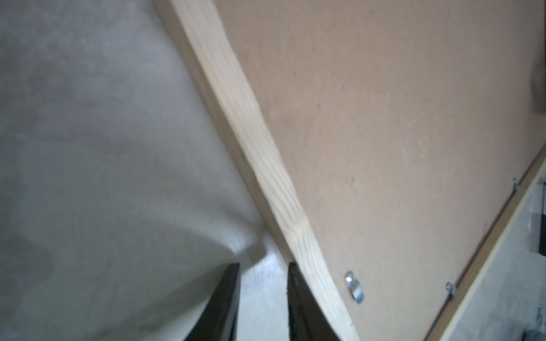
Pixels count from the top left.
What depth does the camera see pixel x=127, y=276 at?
I'd say 7.8 cm.

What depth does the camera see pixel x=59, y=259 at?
I'd say 6.9 cm.

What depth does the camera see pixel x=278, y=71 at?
I'd say 9.0 cm.

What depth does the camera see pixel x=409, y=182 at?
I'd say 14.6 cm.

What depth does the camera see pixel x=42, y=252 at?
I'd say 6.7 cm.

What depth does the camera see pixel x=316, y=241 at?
I'd say 11.3 cm.

